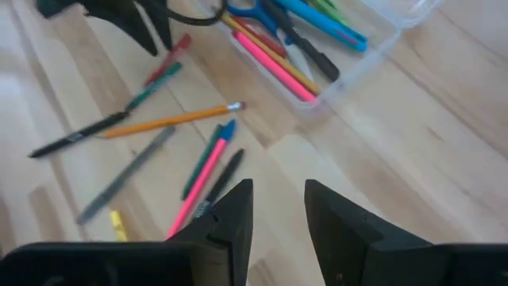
A person faces the camera. To push the green pen at (148, 90) toward the pink pen at (288, 80), which way should they slide it, their right or left? left
If a cloth is pulled across the picture starting from the left edge, which gets covered first: the pink pen at (288, 80) or the green pen at (148, 90)? the green pen
